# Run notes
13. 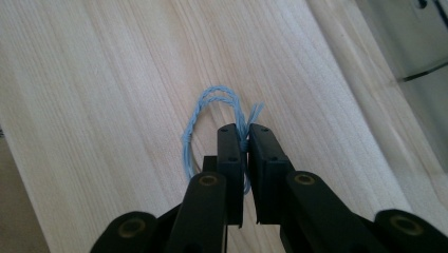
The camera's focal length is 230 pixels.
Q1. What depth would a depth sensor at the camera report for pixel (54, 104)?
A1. roughly 0.146 metres

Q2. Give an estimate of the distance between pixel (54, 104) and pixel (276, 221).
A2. roughly 0.150 metres

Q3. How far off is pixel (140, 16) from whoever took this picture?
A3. roughly 0.144 metres

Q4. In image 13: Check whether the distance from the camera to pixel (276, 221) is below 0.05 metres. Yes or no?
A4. no

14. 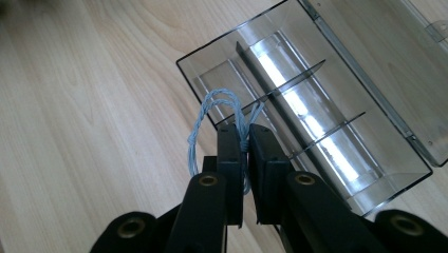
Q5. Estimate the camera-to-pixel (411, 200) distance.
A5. roughly 0.208 metres

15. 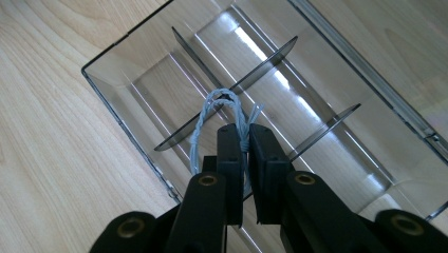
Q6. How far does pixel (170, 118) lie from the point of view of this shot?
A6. roughly 0.174 metres

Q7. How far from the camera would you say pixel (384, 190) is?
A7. roughly 0.158 metres

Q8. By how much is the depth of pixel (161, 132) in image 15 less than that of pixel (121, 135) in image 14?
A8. 0.058 metres

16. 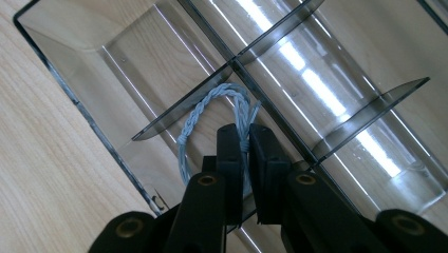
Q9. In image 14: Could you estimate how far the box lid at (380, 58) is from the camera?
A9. roughly 0.235 metres

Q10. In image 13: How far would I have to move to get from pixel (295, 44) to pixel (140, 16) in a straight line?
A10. roughly 0.098 metres

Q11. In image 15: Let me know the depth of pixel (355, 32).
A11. roughly 0.174 metres

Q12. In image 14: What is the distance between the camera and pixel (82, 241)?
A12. roughly 0.213 metres

